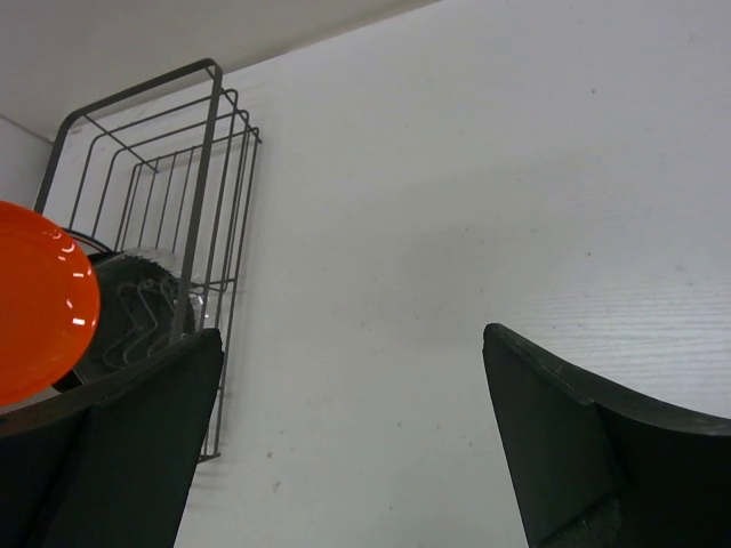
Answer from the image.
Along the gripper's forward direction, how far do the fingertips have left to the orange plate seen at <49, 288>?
14.2 cm.
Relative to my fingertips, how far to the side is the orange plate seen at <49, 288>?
Left: 24.7 cm.
